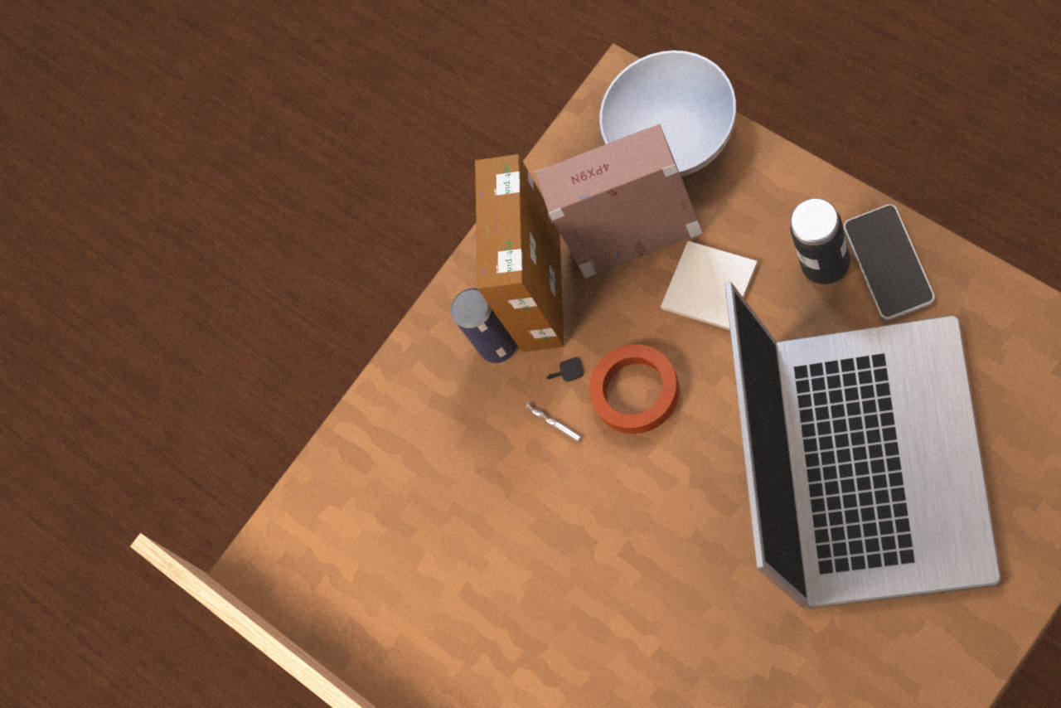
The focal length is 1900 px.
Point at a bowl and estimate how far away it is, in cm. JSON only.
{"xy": [674, 104], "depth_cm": 250.5}
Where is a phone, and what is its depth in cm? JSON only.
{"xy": [889, 262], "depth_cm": 235.0}
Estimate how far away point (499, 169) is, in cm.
229.2
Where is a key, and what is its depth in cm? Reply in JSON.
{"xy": [569, 370], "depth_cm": 241.0}
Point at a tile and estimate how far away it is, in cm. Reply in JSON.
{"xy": [706, 283], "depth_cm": 239.9}
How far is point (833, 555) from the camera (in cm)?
223.5
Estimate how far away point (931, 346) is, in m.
2.29
